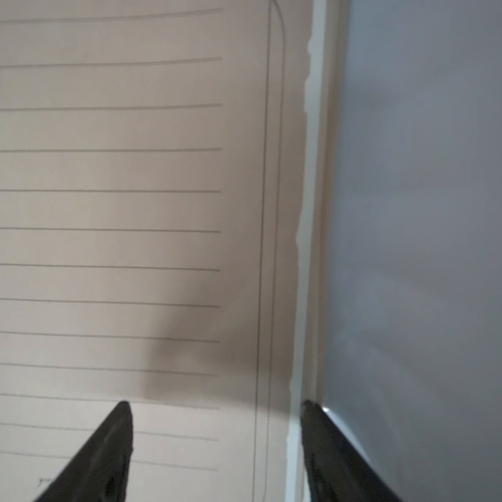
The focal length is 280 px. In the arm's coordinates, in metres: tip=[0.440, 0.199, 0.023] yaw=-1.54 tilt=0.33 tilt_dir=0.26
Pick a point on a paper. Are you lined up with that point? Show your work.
Paper: at (40, 174)
Where the gripper would land: (218, 405)
Gap right in the picture ≈ -0.059 m
Gap up in the picture ≈ 0.074 m
Picture right, in the arm's axes = (cos(yaw), sin(yaw)) = (cos(-1.54), sin(-1.54)) = (0.031, -1.000)
Picture up, in the arm's axes = (-sin(yaw), cos(yaw)) = (1.000, 0.031)
Move = gap right × picture right + gap up × picture up = -0.059 × (0.031, -1.000) + 0.074 × (1.000, 0.031) = (0.072, 0.061) m
Target = tip + move = (0.440, 0.199) + (0.072, 0.061) = (0.512, 0.260) m
Distance to move = √(0.072² + 0.061²) = 0.094 m
Lined up (within 0.02 m)? 0.094 ≥ 0.02, so no
